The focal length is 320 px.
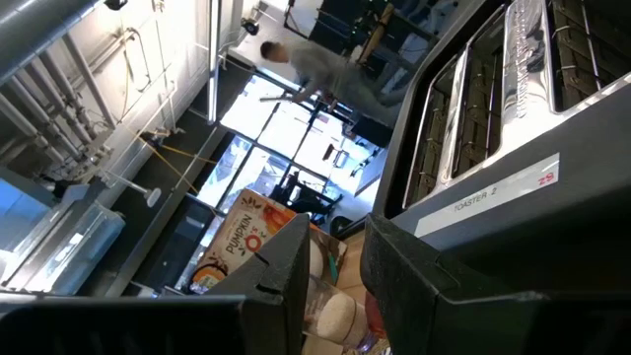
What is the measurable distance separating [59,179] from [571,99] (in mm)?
3523

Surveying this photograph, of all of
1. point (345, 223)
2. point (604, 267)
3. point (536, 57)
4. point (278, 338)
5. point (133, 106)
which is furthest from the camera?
point (133, 106)

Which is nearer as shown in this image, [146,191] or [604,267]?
[604,267]

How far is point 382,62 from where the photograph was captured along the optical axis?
2.612 m

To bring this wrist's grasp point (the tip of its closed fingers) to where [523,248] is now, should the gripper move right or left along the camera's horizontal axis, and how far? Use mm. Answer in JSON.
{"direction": "right", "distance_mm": 50}

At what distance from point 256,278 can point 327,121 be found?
3.881 m

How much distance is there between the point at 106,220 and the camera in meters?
3.319

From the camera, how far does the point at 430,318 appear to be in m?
0.062

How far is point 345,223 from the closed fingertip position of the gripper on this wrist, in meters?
0.738

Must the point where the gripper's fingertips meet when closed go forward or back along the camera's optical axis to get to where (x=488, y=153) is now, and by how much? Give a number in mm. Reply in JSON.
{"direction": "forward", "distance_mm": 54}

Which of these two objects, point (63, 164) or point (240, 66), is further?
point (240, 66)

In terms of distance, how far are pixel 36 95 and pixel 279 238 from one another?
303.7cm

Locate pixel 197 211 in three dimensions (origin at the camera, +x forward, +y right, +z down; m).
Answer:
(3.811, -1.356, 0.407)

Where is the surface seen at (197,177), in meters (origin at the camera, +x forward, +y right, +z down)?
(3.860, -1.373, 0.005)

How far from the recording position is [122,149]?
3.380 meters

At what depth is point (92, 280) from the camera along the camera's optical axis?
3.439m

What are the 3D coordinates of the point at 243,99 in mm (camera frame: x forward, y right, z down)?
(3998, -851, -986)

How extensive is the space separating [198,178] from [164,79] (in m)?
1.188

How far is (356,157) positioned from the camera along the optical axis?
370.8cm

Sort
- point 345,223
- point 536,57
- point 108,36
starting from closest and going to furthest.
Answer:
point 536,57
point 345,223
point 108,36

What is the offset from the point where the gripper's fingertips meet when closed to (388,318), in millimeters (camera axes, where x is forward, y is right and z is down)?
(-23, 11, 20)

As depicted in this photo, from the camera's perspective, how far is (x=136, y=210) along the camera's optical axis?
3636 mm

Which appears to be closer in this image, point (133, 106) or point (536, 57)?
point (536, 57)

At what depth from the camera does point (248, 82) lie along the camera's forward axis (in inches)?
157.43

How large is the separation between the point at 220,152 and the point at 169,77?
3.323ft

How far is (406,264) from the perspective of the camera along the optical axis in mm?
71

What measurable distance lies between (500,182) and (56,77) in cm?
299.7
